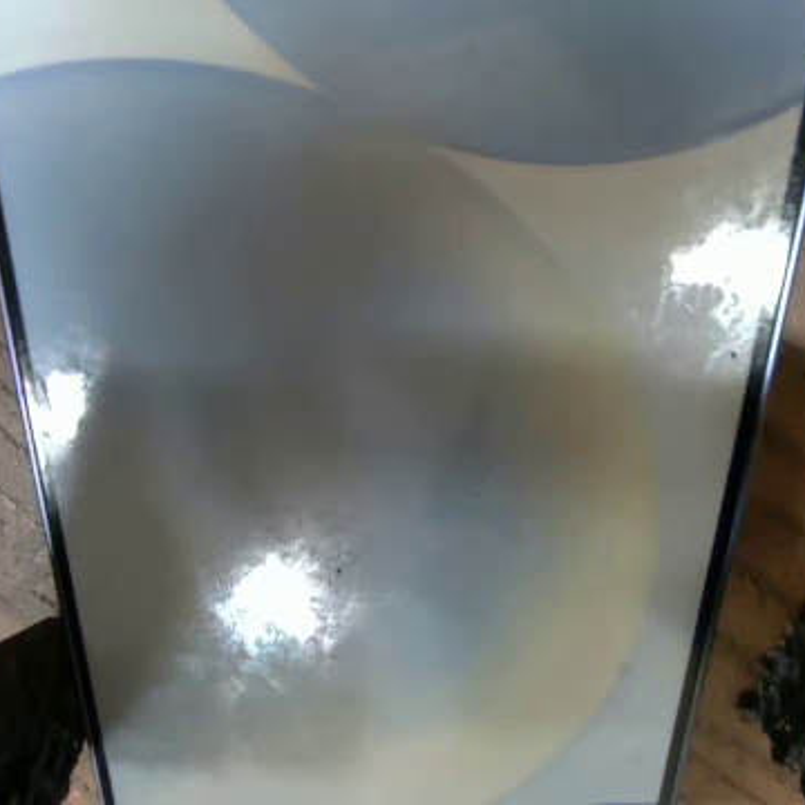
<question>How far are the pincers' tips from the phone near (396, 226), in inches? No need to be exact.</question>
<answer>2 inches.</answer>
